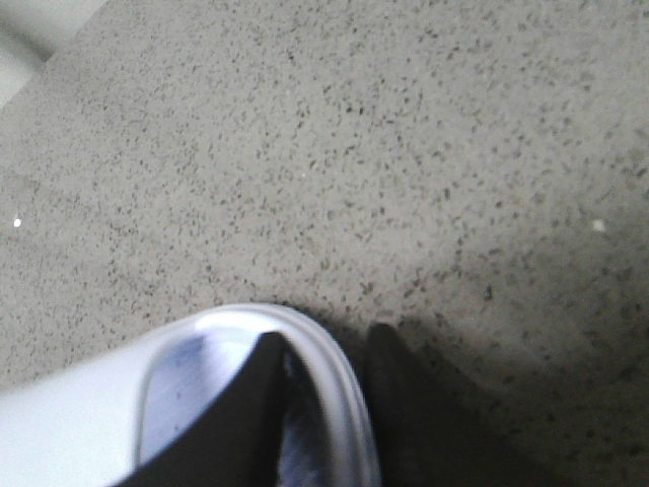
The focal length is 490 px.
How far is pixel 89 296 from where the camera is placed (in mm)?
214

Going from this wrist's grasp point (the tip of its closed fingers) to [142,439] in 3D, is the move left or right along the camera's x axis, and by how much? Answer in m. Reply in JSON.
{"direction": "left", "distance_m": 0.056}

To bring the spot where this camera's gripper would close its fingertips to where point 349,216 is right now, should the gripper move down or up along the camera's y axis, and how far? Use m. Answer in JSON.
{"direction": "up", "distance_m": 0.037}

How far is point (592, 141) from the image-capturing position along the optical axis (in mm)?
124

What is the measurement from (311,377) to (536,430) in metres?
0.049

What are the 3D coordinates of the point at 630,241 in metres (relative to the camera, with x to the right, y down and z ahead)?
(0.067, 0.002, 0.111)

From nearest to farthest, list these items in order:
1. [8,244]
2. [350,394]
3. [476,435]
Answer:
[476,435] < [350,394] < [8,244]

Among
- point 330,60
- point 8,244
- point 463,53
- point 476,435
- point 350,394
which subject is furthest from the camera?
point 8,244

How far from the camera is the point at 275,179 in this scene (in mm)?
181

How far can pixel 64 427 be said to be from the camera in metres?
0.179

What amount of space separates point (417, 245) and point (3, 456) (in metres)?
0.183

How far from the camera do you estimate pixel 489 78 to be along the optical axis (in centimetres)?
14.8

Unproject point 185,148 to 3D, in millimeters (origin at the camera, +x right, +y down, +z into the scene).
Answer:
(-63, -37, 220)

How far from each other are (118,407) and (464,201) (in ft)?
0.423

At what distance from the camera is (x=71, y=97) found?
1.018 feet

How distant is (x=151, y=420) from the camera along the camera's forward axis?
0.478ft

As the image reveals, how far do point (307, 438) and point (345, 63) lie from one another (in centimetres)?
13.2

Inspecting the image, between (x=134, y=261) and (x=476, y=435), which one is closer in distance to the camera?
(x=476, y=435)

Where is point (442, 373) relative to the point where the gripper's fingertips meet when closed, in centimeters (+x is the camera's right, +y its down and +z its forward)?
(2.7, 0.2, 0.4)

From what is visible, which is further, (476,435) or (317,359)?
(317,359)

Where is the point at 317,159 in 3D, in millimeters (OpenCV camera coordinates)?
(-4, -26, 173)

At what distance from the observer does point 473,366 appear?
11.8 centimetres

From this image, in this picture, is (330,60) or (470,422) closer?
(470,422)

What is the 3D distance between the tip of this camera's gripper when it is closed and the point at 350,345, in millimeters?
21

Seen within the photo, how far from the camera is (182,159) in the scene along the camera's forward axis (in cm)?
21.8

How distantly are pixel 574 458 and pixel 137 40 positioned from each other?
0.966 ft

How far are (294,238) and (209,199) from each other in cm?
5.1
